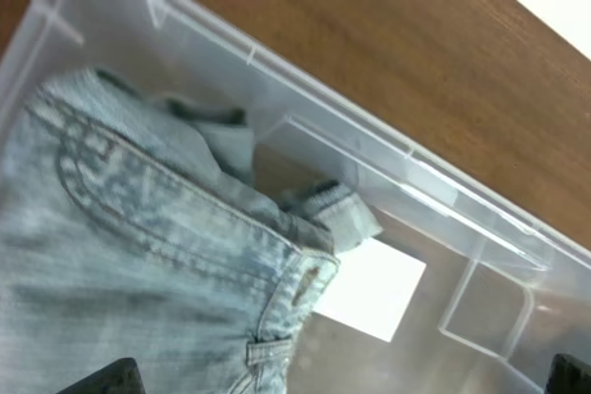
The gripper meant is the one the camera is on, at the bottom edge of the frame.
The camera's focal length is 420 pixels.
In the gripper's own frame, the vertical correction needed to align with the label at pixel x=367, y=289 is 4.6 inches down.
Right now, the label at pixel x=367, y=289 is 9.6 inches from the gripper tips.
